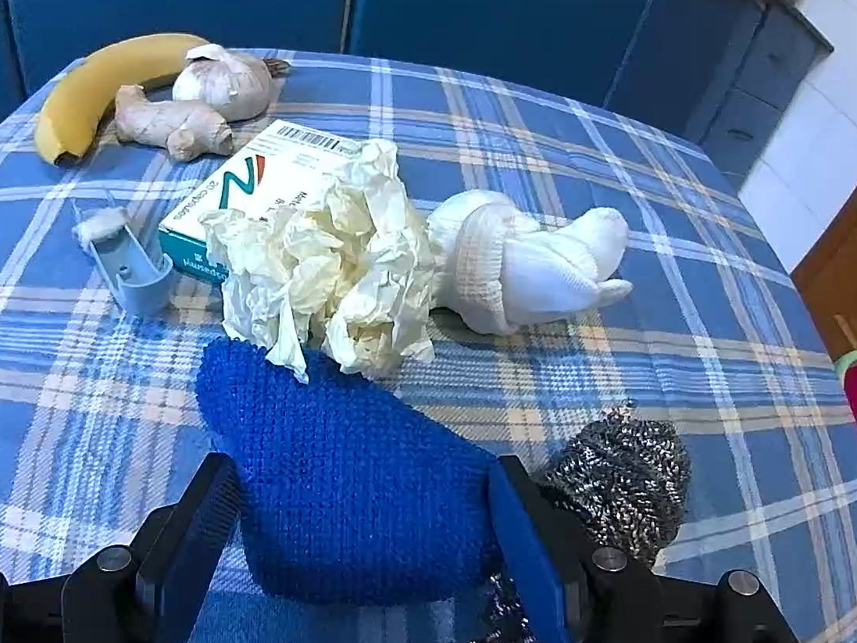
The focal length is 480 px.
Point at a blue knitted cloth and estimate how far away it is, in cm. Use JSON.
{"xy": [362, 495], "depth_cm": 10.3}
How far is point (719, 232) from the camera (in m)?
0.25
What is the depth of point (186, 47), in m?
0.25
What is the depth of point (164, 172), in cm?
20.6
